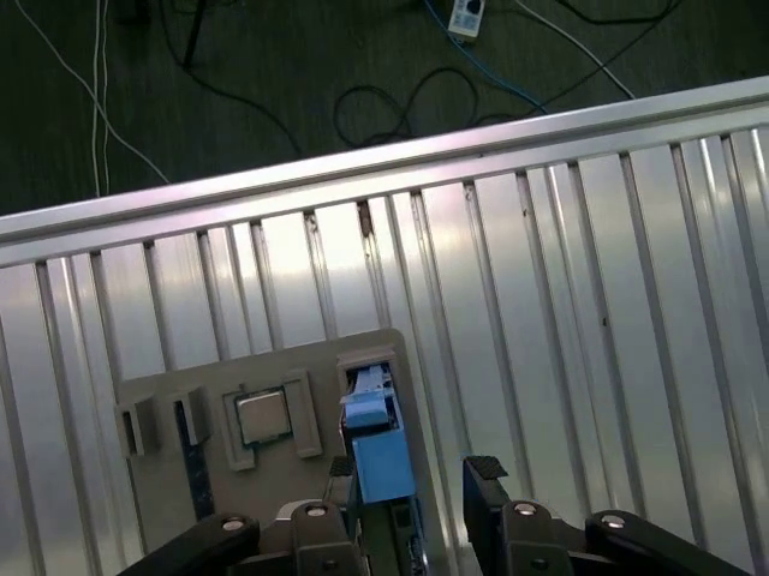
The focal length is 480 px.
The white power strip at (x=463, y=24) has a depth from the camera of 119.2 cm.
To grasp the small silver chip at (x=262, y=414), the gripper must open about 3.2 cm.
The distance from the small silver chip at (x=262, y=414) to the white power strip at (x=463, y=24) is 118.8 cm.
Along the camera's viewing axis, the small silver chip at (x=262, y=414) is 32.8 cm out.
